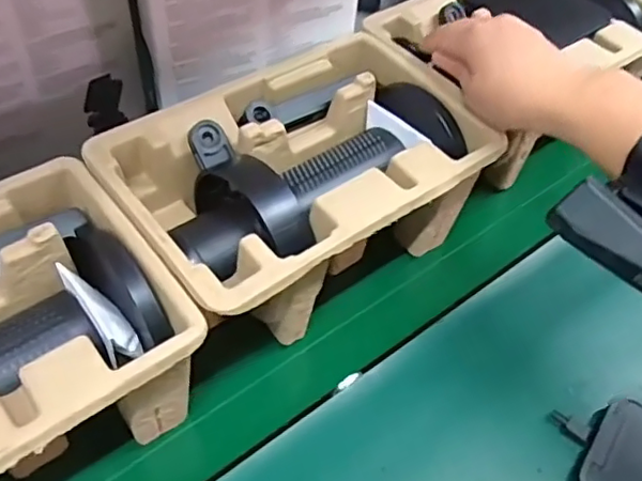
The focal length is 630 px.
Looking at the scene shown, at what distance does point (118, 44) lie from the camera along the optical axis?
42.8 cm

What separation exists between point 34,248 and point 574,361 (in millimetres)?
342

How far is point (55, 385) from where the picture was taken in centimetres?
27.5

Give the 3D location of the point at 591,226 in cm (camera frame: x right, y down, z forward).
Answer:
(14.3, -0.8, 33.5)

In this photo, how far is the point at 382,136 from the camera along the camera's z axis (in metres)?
0.434

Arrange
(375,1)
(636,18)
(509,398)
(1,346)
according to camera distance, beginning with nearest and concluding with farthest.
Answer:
1. (1,346)
2. (509,398)
3. (636,18)
4. (375,1)

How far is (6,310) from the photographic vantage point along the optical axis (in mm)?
339

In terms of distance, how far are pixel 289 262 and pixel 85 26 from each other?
0.212m

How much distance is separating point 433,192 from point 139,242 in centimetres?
16.8

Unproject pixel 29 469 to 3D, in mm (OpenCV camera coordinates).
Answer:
(-163, 128, 353)

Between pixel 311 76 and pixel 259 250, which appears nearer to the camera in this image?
pixel 259 250

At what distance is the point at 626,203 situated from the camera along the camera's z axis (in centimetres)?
32.9

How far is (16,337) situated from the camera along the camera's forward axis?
1.049 feet

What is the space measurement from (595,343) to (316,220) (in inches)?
8.76

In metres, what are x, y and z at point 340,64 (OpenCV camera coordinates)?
(0.014, -0.127, 0.457)

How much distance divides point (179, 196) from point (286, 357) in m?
0.127

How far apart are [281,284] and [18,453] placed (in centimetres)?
13.7

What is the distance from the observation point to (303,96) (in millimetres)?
443

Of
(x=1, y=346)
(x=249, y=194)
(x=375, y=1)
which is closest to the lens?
(x=1, y=346)

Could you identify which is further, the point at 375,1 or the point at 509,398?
the point at 375,1

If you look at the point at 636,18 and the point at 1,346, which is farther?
the point at 636,18

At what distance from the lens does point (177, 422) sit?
37.4cm

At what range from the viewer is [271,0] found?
419mm
